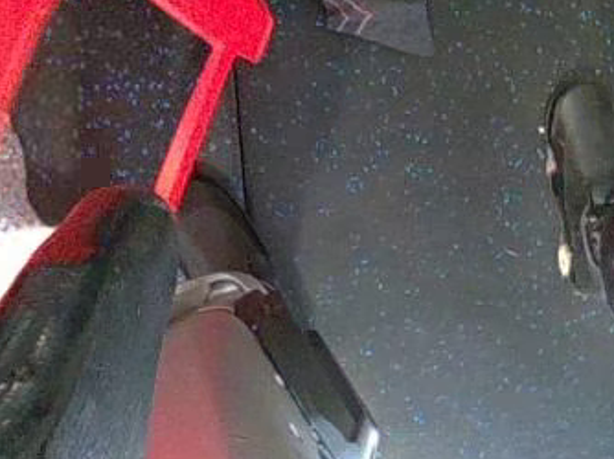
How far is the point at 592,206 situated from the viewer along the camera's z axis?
25.24 inches

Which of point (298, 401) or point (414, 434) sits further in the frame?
point (414, 434)

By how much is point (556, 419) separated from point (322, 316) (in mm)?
250

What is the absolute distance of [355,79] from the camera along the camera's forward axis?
0.642 metres

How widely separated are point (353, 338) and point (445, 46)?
0.900 ft

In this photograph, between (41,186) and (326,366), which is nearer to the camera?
(326,366)

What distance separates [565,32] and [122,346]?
657mm

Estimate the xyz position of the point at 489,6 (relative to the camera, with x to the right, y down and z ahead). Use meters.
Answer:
(0.161, -0.197, 0.642)

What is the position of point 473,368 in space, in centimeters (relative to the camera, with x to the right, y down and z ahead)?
(15.4, 12.8, 70.6)

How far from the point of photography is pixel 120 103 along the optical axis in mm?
625

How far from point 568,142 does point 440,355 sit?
22.6 centimetres

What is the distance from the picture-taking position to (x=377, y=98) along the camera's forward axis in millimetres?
647

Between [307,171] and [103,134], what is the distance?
176 mm

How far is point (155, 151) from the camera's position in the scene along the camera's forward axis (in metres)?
0.636

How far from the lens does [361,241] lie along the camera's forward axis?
0.671m

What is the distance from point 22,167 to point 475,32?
40.6 cm

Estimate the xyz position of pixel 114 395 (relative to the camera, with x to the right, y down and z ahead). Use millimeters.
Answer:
(-18, 16, 73)

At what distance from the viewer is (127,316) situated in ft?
0.254

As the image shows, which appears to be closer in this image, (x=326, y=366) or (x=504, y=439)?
(x=326, y=366)

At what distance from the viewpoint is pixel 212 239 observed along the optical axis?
62.6cm

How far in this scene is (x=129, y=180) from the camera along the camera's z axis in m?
0.639
